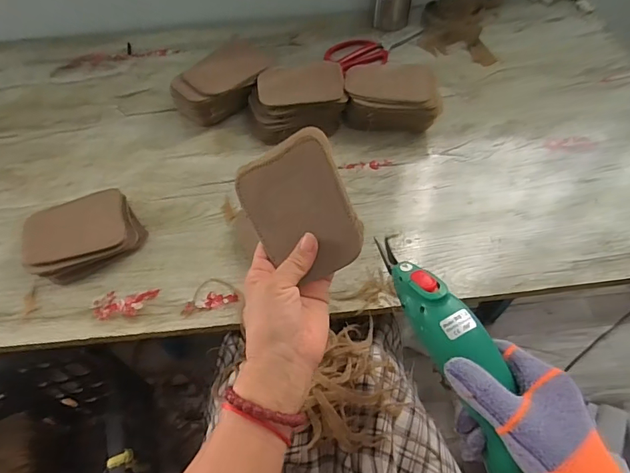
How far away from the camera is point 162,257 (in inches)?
20.63

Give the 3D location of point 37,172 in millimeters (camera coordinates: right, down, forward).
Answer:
(-393, -90, 601)

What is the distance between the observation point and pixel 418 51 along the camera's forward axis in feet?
2.501

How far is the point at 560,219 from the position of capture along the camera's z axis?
547 millimetres

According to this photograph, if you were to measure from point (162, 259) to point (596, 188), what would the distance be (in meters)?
0.570

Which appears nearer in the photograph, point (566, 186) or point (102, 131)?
point (566, 186)

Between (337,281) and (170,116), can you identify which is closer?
(337,281)

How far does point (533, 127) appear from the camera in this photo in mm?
649

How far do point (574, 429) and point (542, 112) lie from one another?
53.7 centimetres

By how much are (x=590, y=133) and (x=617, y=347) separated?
600 millimetres

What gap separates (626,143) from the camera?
62.0 centimetres

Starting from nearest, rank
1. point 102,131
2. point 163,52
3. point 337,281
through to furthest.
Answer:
point 337,281
point 102,131
point 163,52

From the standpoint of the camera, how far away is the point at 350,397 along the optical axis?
1.354 feet

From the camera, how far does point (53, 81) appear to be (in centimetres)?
73.1

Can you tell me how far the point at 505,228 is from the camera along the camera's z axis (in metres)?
0.543

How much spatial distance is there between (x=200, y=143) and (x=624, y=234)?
57.3cm

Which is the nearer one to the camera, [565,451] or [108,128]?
[565,451]

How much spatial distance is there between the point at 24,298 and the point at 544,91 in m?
0.795

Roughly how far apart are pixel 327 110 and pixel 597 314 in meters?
0.859

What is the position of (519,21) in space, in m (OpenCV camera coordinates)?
(0.383, -0.403, 0.812)

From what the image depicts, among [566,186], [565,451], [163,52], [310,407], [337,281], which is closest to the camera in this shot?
[565,451]

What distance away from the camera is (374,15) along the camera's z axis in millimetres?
810

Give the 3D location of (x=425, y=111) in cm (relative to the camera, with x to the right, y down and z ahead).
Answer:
(15.4, -17.4, 60.1)
